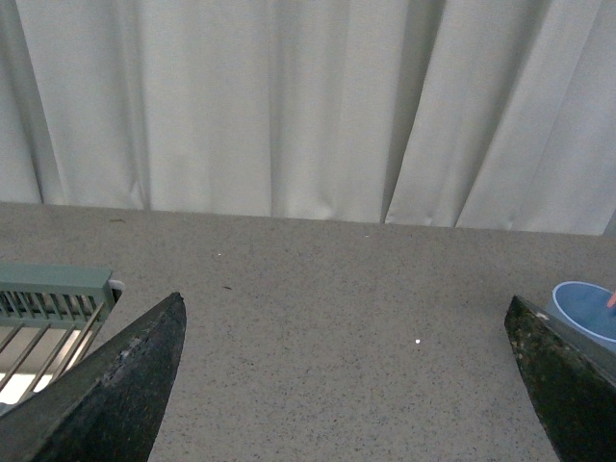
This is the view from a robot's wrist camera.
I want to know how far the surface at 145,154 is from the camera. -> Roughly 63.5 cm.
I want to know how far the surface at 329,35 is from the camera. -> Roughly 52.7 cm.
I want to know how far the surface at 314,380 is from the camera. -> Roughly 40.0 cm.
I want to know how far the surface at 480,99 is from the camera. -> Roughly 56.9 cm.
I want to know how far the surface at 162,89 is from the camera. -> Roughly 56.8 cm.
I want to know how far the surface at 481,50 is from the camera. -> Roughly 52.9 cm.
